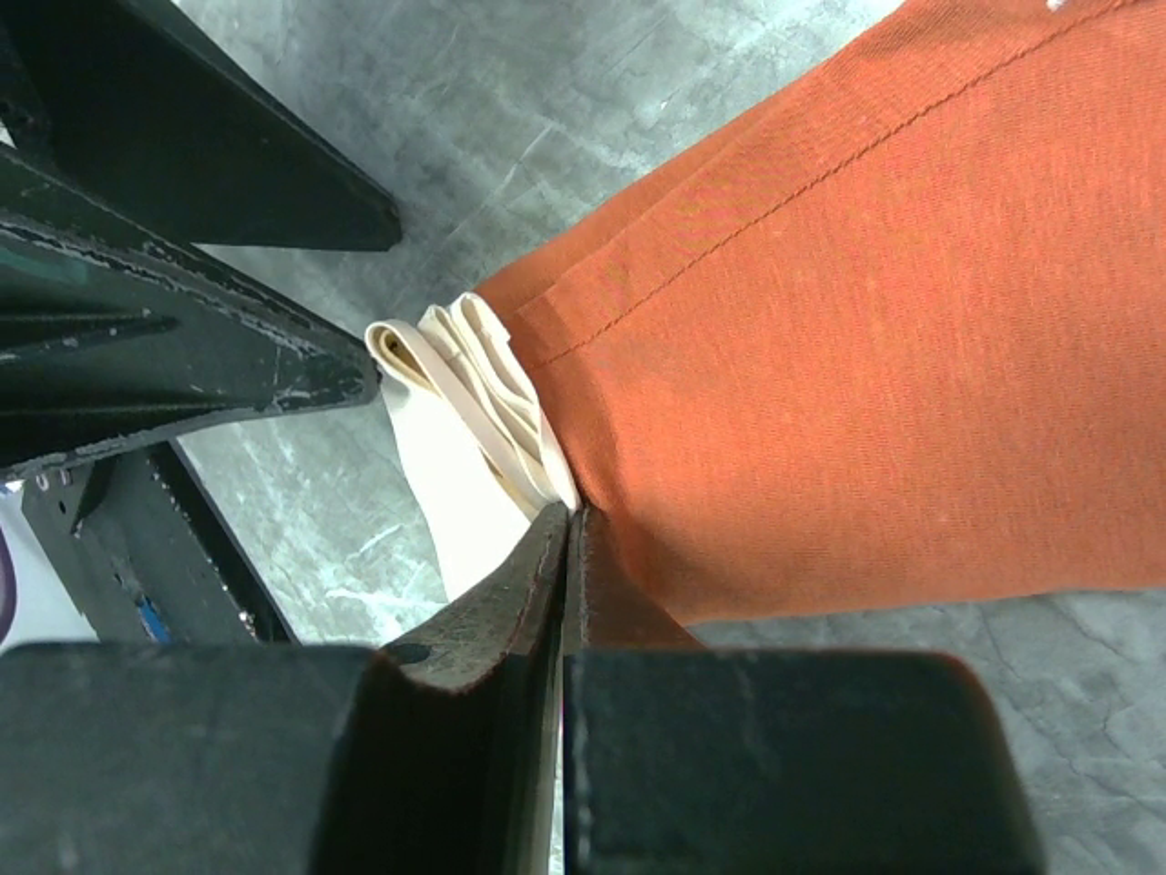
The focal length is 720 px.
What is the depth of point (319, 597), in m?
0.230
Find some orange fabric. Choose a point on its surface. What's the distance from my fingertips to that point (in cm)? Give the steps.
Where the fingertips would meet: at (571, 522), depth ≈ 14.9 cm
Orange fabric: at (844, 363), depth ≈ 11.1 cm
Forward = object depth - fingertip depth = 11.1 - 14.9 = -3.8 cm
Right of the fingertips ≈ 4.4 cm
Down from the fingertips ≈ -2.9 cm
Straight-line distance = √(forward² + right² + down²) = √((-3.8)² + 4.4² + (-2.9)²) = 6.5 cm
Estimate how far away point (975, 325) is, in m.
0.101
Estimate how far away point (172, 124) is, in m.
0.146
